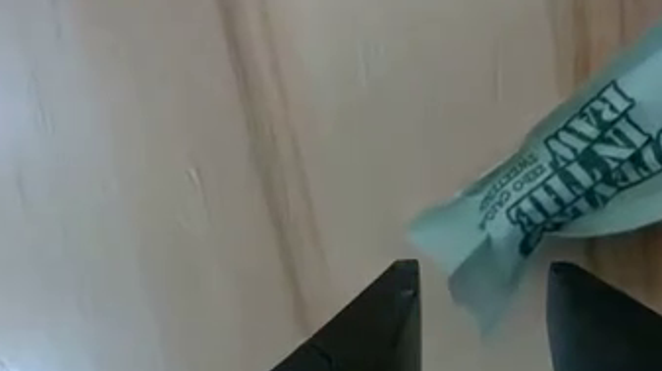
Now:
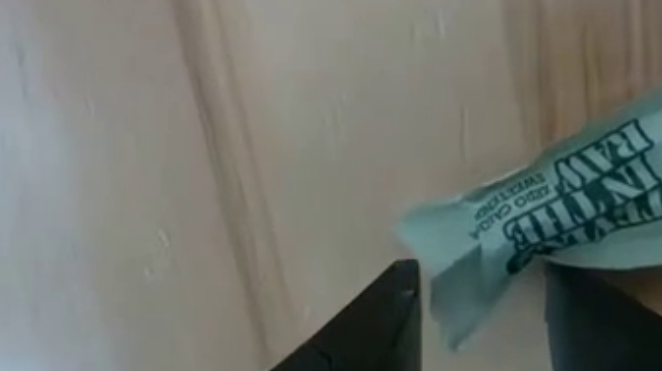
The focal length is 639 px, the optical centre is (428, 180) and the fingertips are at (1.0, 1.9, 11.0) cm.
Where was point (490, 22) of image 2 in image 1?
out of view
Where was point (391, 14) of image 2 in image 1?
out of view
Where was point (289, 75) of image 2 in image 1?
[324, 25]
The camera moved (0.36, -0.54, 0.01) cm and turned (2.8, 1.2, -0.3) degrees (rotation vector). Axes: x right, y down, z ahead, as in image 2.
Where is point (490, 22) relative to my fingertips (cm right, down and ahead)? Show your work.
Same point in image 1: out of view, so can't triangulate
Depth ≈ 10.4 cm
Right of the camera = (x − centre x) × depth ÷ focal length = (490 − 428) × 10.4 ÷ 639 = 1.0 cm
Down from the camera = (y − centre y) × depth ÷ focal length = (22 − 180) × 10.4 ÷ 639 = -2.6 cm
From the fingertips = (right, down, depth) − fingertips = (1.0, -2.6, 10.4) − (1.0, 1.9, 11.0) = (0.0, -4.5, -0.6) cm
Would closing now pinch that exact spot? no
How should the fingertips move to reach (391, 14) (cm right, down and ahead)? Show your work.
Same point in image 1: out of view, so can't triangulate
Depth ≈ 10.6 cm
Right of the camera = (x − centre x) × depth ÷ focal length = (391 − 428) × 10.6 ÷ 639 = -0.6 cm
Down from the camera = (y − centre y) × depth ÷ focal length = (14 − 180) × 10.6 ÷ 639 = -2.8 cm
From the fingertips = (right, down, depth) − fingertips = (-0.6, -2.8, 10.6) − (1.0, 1.9, 11.0) = (-1.6, -4.7, -0.4) cm
Would closing now pinch that exact spot? no
